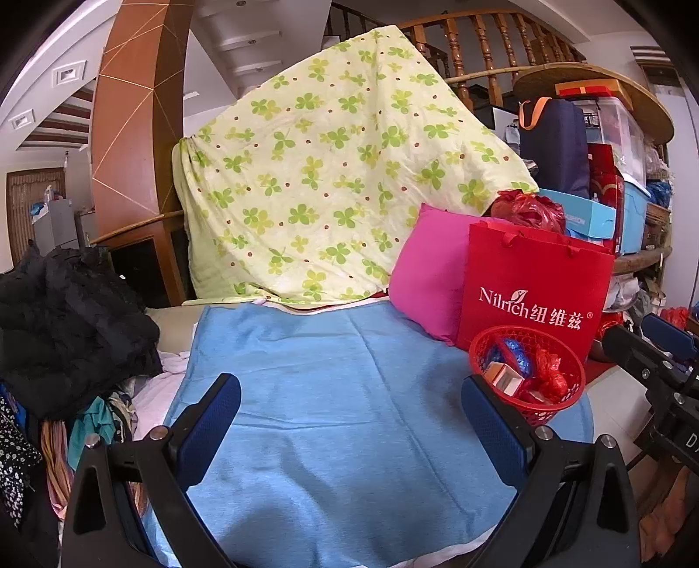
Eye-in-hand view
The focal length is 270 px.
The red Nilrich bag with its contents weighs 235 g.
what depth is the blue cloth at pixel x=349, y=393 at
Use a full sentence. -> Looking through the camera, the blue cloth at pixel x=349, y=393 is about 562 millimeters away.
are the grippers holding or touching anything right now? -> No, both grippers in the foreground are open and empty.
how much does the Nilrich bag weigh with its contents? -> The Nilrich bag and its contents weigh 235 g.
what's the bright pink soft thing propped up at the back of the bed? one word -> pillow
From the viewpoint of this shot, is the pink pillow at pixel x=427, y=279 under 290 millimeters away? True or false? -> false
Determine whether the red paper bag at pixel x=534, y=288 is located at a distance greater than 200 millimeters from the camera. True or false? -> true
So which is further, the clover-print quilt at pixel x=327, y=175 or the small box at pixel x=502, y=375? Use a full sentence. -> Seen from the camera, of the clover-print quilt at pixel x=327, y=175 and the small box at pixel x=502, y=375 the further one is the clover-print quilt.
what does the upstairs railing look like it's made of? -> turned wood
